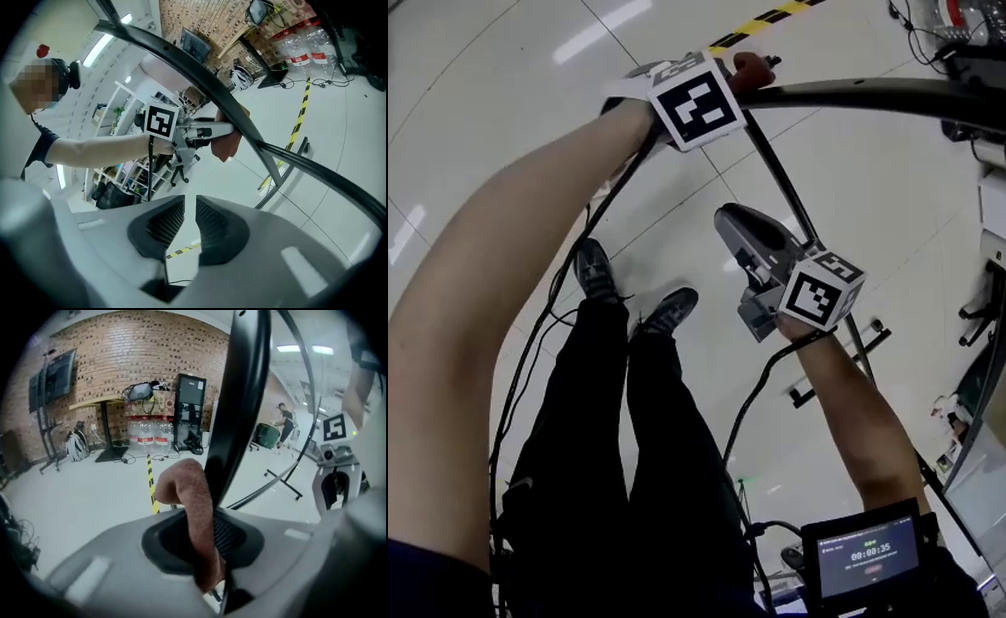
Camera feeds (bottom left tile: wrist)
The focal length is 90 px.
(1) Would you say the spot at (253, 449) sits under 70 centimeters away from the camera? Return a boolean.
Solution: False
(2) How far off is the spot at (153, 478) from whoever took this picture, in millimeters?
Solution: 737 millimeters
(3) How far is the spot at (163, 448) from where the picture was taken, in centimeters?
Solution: 109.8 centimeters
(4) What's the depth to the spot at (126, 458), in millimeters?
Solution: 911 millimeters
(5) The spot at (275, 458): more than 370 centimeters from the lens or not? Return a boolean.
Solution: False
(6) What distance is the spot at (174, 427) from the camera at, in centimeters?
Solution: 106.3 centimeters
